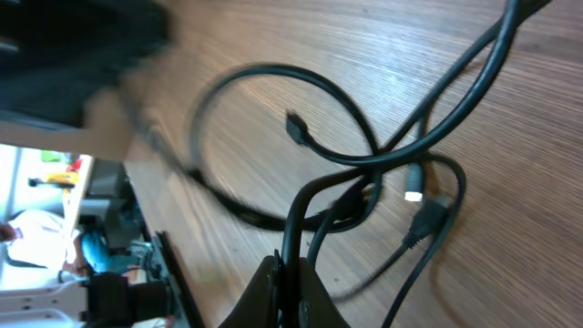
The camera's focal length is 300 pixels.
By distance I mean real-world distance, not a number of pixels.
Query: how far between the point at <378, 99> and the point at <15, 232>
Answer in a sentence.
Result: The distance of the point at <378, 99> from the point at <15, 232> is about 97.8 inches.
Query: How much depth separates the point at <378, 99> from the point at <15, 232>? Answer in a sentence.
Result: The difference in camera distance, the point at <15, 232> minus the point at <378, 99>, is 62.5 inches.
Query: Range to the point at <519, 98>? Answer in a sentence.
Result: In camera coordinates, the point at <519, 98> has a depth of 8.3 inches.
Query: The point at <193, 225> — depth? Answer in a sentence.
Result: The point at <193, 225> appears at a camera distance of 21.3 inches.
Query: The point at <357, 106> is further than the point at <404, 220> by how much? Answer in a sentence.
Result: The point at <357, 106> is farther from the camera than the point at <404, 220> by 1.9 inches.
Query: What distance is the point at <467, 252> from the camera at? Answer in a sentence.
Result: The range from the camera to the point at <467, 252> is 8.8 inches.
